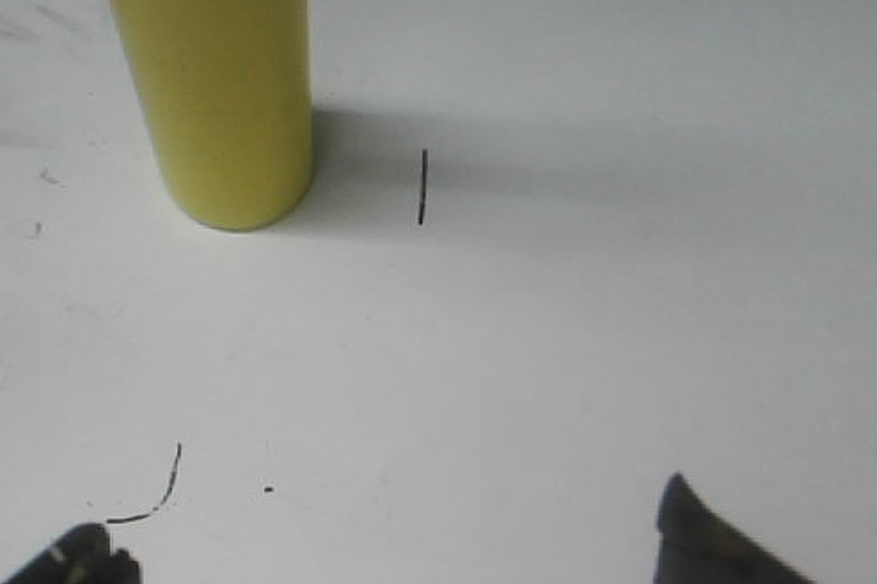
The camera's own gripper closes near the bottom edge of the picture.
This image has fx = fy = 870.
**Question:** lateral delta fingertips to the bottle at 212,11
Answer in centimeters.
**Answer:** 5.0 cm left to line up with the bottle at 212,11.

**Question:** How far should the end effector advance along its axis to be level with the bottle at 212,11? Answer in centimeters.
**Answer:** About 16.5 cm, forward only.

